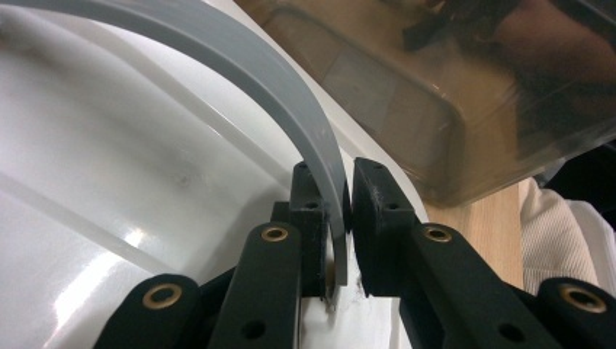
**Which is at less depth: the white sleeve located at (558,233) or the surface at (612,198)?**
The white sleeve located at (558,233).

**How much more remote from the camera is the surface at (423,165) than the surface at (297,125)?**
~5.8 inches.

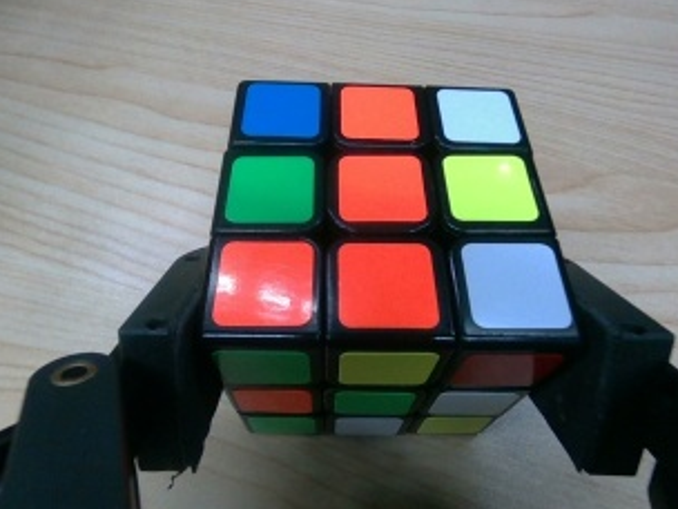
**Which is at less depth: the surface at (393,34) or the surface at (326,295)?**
The surface at (326,295).

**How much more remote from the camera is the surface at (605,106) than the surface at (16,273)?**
~1.8 inches.

